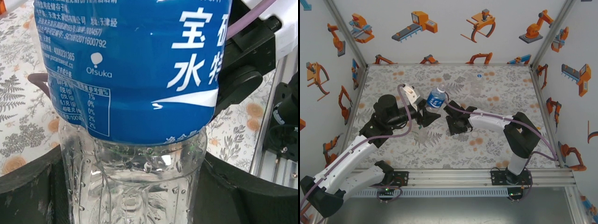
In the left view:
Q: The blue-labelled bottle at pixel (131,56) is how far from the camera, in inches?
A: Approximately 2.3 inches
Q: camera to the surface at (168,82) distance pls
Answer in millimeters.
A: Approximately 63 millimeters
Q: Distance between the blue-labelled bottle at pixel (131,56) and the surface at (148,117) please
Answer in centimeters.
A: Approximately 1.7 centimeters
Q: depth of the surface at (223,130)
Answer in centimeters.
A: Approximately 51.1 centimeters
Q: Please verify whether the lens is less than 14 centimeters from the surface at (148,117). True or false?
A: True
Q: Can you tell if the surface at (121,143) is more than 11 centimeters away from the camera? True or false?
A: False
